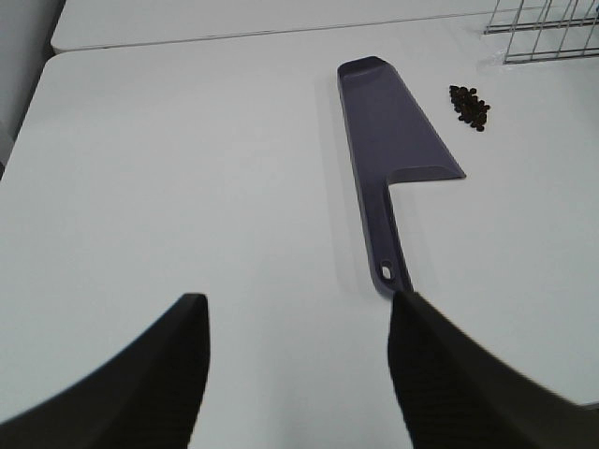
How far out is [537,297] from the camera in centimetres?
40.2

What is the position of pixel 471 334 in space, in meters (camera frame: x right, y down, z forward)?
(0.142, 0.107, 0.382)

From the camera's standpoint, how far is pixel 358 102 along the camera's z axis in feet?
1.844

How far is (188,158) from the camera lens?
516 millimetres

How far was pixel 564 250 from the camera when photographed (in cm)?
43.2

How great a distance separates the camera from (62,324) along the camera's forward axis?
0.393 meters

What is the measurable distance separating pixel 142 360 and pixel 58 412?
17 millimetres

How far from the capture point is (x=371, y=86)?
1.906 feet

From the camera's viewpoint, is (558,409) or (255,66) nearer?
(558,409)

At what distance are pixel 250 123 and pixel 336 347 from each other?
11.45 inches

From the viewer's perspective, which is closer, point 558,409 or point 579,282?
point 558,409

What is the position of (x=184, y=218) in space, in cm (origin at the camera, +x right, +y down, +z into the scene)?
(-11.3, 1.4, 46.3)

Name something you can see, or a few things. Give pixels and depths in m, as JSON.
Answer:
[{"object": "beans", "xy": [470, 104], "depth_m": 0.544}]

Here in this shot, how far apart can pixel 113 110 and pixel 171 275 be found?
0.847 feet

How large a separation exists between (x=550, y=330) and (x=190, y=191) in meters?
0.357

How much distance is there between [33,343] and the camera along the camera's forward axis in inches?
15.05

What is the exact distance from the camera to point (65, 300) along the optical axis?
407 mm
